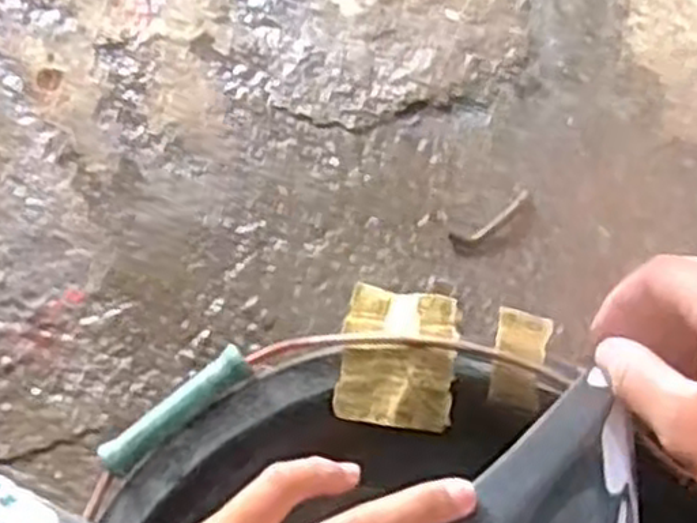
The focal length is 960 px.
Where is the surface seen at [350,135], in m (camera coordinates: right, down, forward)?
(0.003, -0.096, 0.749)

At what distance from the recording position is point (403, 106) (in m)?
0.752

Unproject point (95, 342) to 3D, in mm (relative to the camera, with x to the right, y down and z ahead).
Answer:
(-181, 59, 712)

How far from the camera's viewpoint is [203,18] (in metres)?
0.793

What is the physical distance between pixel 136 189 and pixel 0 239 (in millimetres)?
106

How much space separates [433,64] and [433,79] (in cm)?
1.4

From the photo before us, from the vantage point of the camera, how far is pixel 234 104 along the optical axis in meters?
0.763

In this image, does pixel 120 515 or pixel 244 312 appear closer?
pixel 120 515

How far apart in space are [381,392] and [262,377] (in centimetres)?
5.3

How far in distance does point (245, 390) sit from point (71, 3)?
494 millimetres

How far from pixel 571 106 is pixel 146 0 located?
0.350 m

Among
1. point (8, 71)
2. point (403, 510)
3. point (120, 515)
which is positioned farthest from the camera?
point (8, 71)

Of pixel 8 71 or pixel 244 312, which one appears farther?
pixel 8 71

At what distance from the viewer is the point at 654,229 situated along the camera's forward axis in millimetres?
710

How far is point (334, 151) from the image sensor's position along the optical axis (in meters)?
0.745

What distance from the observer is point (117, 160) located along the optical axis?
0.758 m

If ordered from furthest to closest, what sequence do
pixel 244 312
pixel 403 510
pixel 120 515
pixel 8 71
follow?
1. pixel 8 71
2. pixel 244 312
3. pixel 120 515
4. pixel 403 510

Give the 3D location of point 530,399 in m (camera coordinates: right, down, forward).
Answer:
(0.080, 0.061, 0.417)

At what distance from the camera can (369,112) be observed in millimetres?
753

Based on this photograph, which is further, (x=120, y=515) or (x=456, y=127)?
(x=456, y=127)

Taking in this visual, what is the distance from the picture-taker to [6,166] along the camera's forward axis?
0.765 metres

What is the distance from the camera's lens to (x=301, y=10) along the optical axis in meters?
0.790

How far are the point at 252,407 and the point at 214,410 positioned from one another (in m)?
0.016
